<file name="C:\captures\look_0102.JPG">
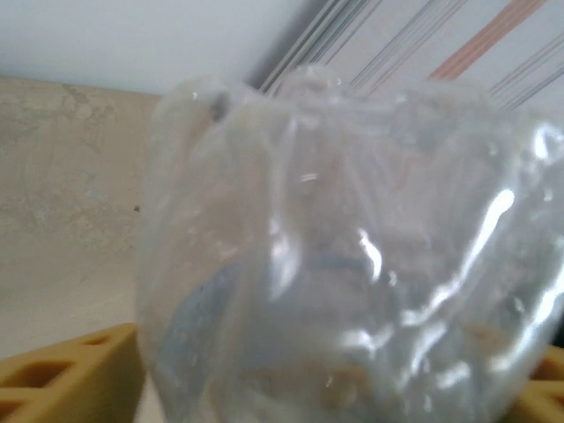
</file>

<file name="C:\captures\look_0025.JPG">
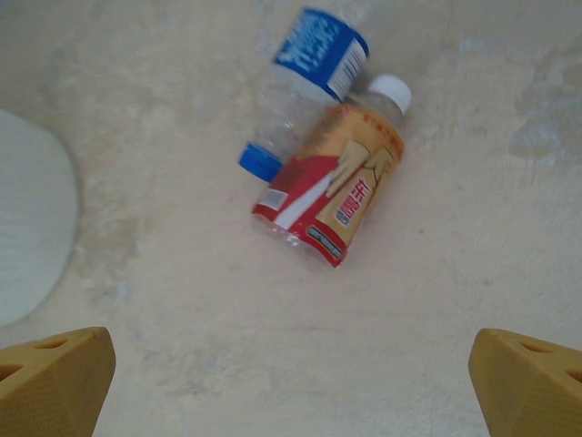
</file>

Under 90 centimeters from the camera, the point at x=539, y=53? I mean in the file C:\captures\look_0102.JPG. Yep.
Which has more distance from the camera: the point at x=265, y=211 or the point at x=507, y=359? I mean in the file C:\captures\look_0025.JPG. Comparing how far the point at x=507, y=359 and the point at x=265, y=211 are from the camera, the farther is the point at x=265, y=211.
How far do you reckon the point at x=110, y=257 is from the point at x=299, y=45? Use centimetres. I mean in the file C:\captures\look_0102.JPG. From the point at x=110, y=257 to the point at x=299, y=45 it is 58.7 centimeters.
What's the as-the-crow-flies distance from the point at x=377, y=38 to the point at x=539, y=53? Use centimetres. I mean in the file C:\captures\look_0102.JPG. The distance from the point at x=377, y=38 to the point at x=539, y=53 is 27.1 centimeters.
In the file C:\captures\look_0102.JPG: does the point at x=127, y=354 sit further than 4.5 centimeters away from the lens Yep.
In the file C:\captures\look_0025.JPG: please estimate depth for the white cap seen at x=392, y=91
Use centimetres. Relative to the camera, the white cap seen at x=392, y=91 sits at a depth of 23.0 centimeters.
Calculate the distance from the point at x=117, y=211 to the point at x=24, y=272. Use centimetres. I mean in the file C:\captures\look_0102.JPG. The estimated distance from the point at x=24, y=272 to the point at x=117, y=211 is 14.8 centimeters.
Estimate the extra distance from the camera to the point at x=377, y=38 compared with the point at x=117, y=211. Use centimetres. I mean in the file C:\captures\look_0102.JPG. Seen from the camera, the point at x=377, y=38 lies further off than the point at x=117, y=211 by about 16.2 centimeters.
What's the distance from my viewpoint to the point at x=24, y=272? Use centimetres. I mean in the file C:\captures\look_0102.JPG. The z-distance from the camera to the point at x=24, y=272 is 38.6 centimeters.
